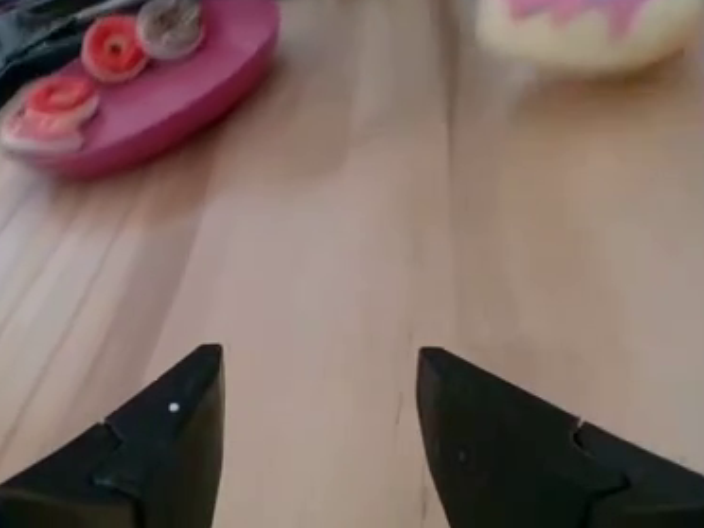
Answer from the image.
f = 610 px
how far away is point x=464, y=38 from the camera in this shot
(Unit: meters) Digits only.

0.331

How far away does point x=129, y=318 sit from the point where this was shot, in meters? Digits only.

0.239

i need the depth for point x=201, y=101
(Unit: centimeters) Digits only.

32.1

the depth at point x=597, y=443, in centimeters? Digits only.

7.3

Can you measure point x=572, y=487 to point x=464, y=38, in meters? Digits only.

0.304

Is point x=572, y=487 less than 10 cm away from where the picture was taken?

Yes.

